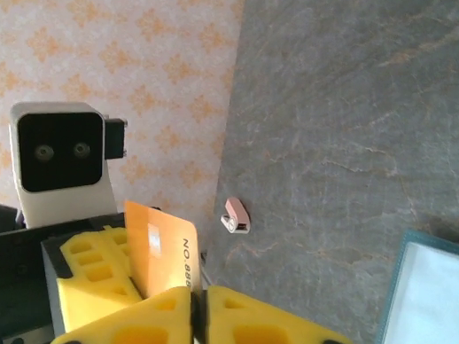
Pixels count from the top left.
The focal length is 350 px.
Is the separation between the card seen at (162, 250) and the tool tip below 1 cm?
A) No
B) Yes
A) No
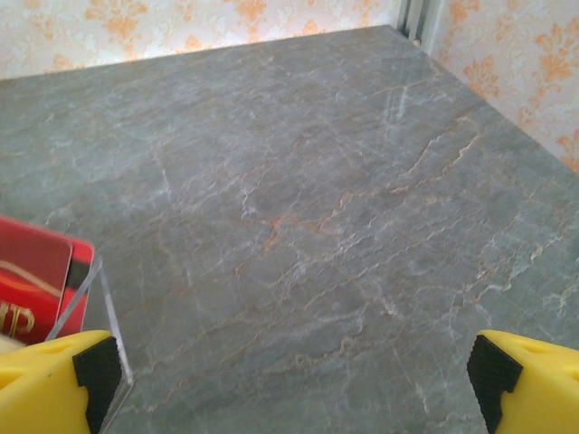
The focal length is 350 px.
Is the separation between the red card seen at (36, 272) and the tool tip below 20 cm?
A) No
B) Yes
B) Yes
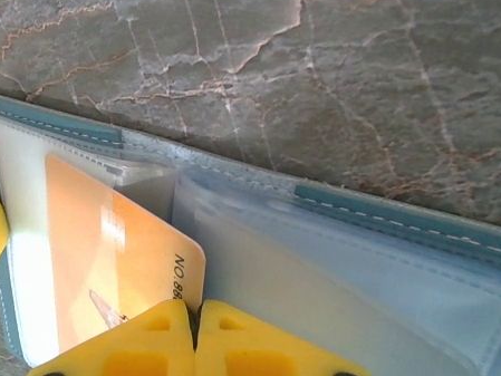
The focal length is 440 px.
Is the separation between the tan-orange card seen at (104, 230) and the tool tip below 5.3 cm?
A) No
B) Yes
B) Yes
